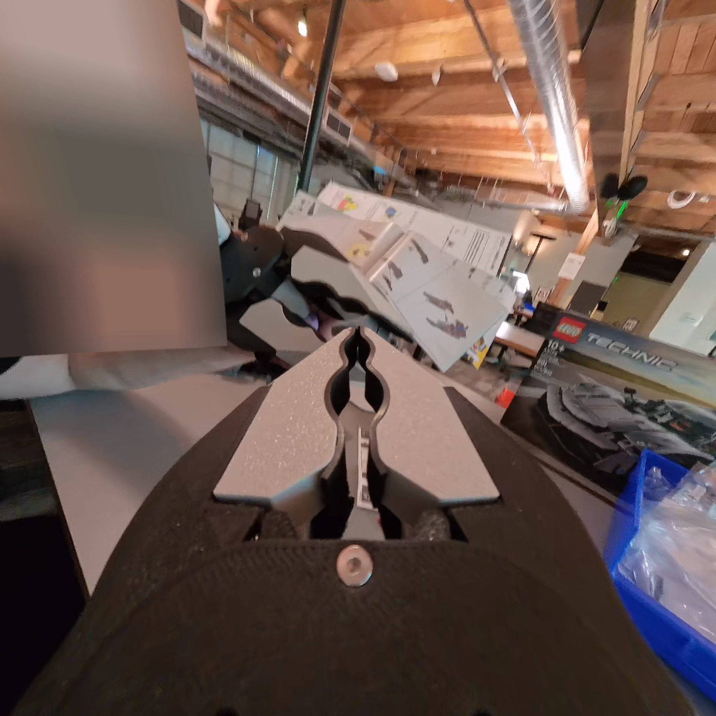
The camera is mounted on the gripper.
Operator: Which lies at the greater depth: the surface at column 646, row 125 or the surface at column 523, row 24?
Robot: surface at column 646, row 125
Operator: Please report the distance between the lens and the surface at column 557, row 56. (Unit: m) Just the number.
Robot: 2.3
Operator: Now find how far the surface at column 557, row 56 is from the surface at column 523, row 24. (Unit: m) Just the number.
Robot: 0.5
